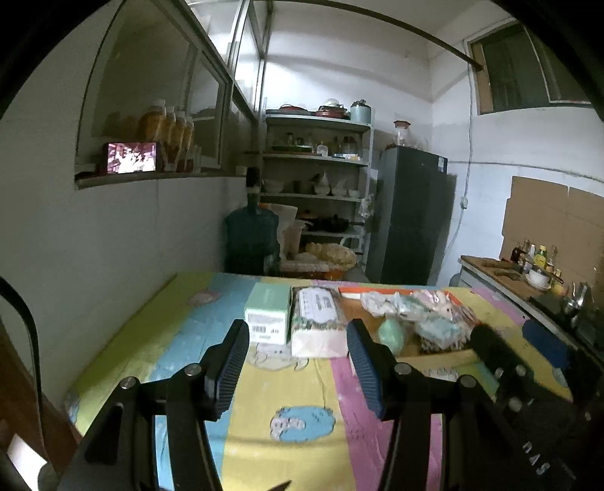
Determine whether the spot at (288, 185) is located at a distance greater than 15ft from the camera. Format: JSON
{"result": false}
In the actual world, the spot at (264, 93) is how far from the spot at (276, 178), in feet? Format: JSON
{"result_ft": 3.3}
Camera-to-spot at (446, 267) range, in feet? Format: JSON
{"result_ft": 6.7}
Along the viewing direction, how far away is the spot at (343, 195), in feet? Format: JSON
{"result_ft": 6.7}
